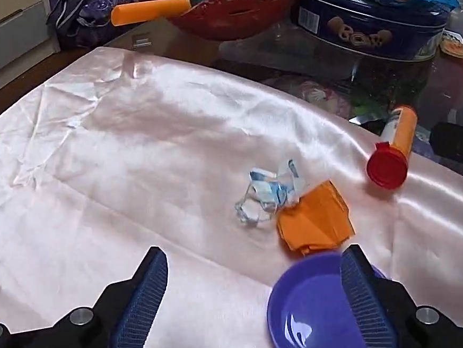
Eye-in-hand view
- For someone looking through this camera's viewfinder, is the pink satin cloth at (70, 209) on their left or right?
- left
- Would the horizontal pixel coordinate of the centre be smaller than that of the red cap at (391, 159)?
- yes
